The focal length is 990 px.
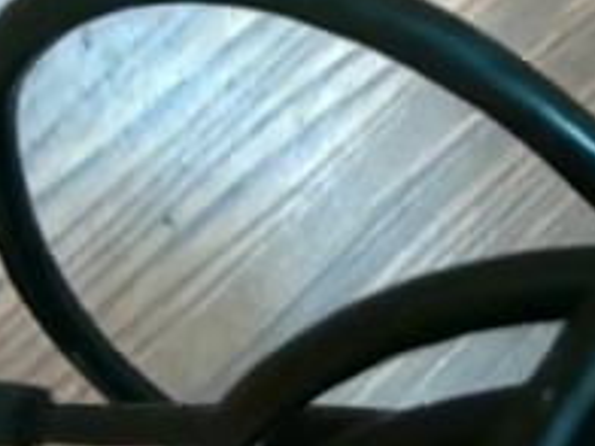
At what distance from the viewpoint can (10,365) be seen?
270mm

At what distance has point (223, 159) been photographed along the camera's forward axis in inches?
10.89

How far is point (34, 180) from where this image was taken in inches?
10.68

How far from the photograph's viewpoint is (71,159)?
27.2 cm

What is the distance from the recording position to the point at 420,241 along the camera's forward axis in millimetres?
283

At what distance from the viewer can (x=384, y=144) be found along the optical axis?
0.282m

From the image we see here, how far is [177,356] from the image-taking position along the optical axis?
10.83 inches

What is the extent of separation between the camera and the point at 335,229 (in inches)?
11.04

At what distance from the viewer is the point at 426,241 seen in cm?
28.4
